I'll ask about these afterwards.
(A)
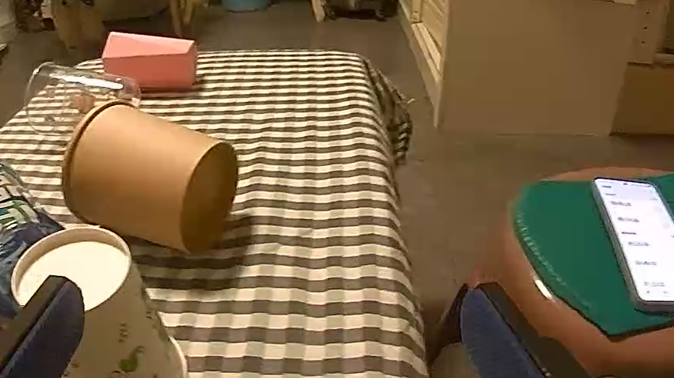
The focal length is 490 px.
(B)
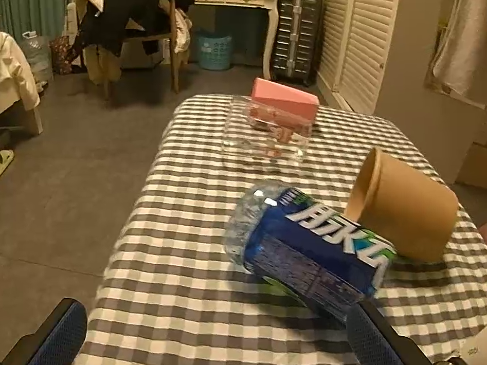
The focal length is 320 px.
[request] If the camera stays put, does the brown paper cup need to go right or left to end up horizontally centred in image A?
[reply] right
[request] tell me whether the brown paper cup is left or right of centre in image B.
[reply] right
